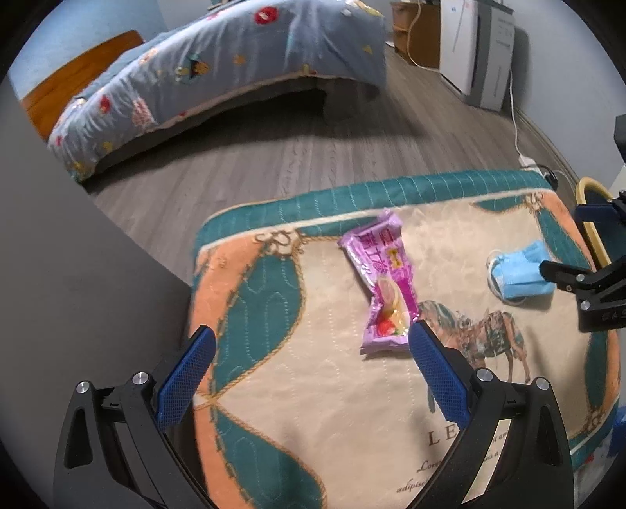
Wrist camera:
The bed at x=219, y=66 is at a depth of 56.8 cm.
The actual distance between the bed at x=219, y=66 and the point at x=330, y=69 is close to 37.2 cm.
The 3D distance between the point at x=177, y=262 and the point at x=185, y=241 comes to 6.4 cm.
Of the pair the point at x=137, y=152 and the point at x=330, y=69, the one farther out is the point at x=137, y=152.
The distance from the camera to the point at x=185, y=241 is 59.7 cm.
